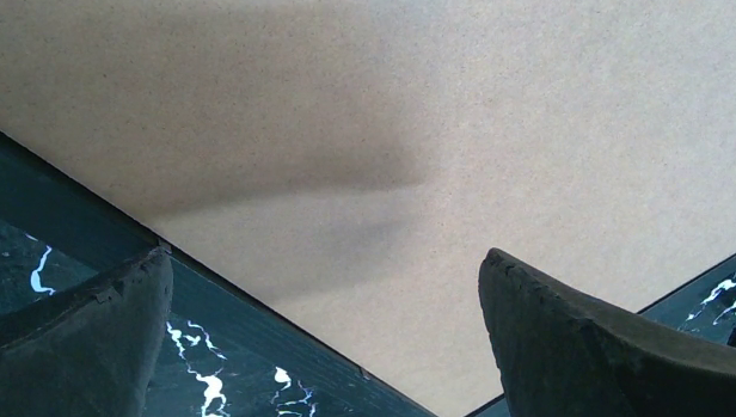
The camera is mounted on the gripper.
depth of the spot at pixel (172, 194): 14cm
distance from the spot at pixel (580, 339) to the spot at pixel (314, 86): 9cm
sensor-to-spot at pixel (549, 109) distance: 17cm
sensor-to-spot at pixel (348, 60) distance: 13cm
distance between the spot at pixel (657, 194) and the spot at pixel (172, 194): 20cm
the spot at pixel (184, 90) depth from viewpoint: 12cm
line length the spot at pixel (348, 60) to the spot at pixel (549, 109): 7cm
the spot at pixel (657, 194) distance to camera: 22cm
